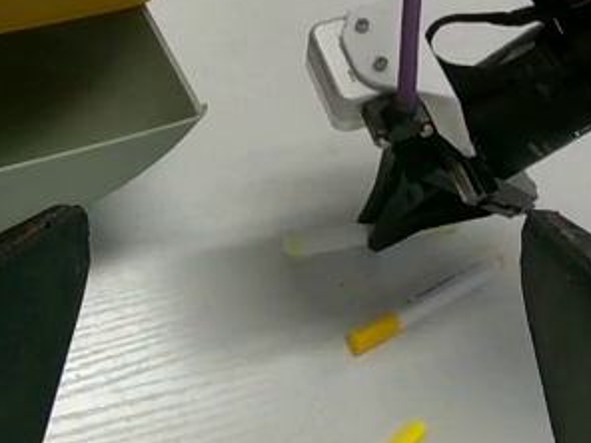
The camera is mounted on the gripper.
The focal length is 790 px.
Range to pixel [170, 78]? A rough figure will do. approximately 14 in
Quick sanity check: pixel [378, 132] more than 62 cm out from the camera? no
